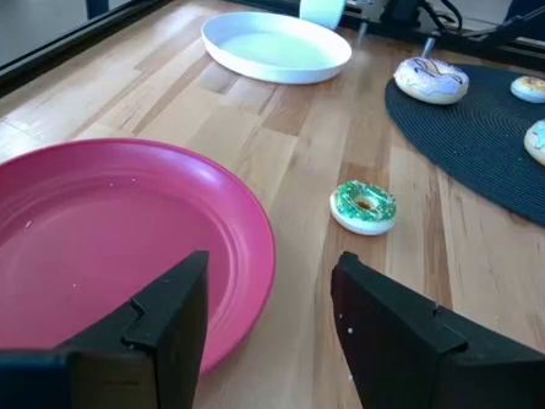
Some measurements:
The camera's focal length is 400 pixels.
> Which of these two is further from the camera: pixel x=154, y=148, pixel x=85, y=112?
pixel x=85, y=112
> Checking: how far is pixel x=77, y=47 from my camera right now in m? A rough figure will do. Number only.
0.45
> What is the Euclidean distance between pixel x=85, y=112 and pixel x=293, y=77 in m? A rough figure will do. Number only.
0.23
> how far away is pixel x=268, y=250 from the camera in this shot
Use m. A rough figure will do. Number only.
0.24
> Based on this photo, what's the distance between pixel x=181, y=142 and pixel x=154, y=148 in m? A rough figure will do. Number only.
0.06
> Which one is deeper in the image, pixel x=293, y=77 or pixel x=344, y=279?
pixel x=293, y=77
